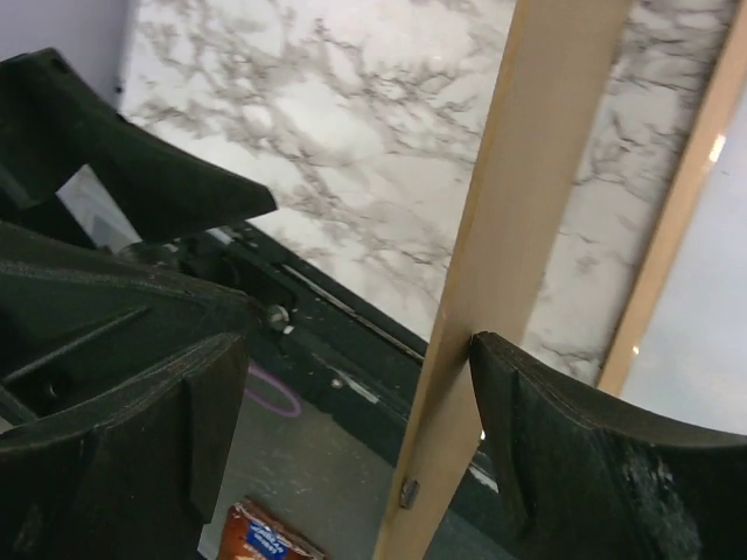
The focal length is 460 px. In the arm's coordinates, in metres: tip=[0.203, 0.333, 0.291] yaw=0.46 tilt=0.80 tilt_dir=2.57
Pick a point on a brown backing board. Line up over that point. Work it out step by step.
Brown backing board: at (721, 96)
Going straight down, the gripper lands at: (521, 246)
Gap right in the image ~ 0.124 m
Gap up in the image ~ 0.106 m
Image right, in the arm's axes = (cos(yaw), sin(yaw)) = (cos(0.46), sin(0.46)) = (0.896, 0.444)
Image up, in the arm's axes = (-sin(yaw), cos(yaw)) = (-0.444, 0.896)
Move = gap right * image right + gap up * image up = 0.124 * (0.896, 0.444) + 0.106 * (-0.444, 0.896) = (0.064, 0.150) m
Goal = tip + move = (0.203, 0.333) + (0.064, 0.150) = (0.267, 0.483) m
Length of the move = sqrt(0.064**2 + 0.150**2) = 0.163 m
Lined up before the move (within 0.02 m)? 0.163 >= 0.02, so no
